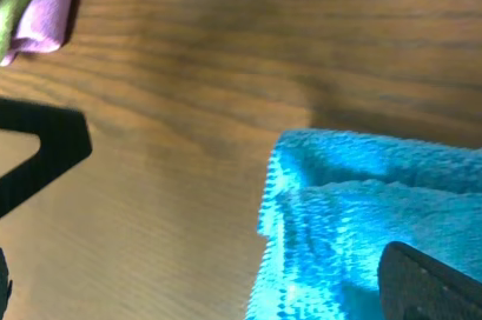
For alignment with the blue cloth at (364, 192), the direction of travel is right.
The axial distance from the jaws to the blue cloth at (364, 192) is 1.2 inches.
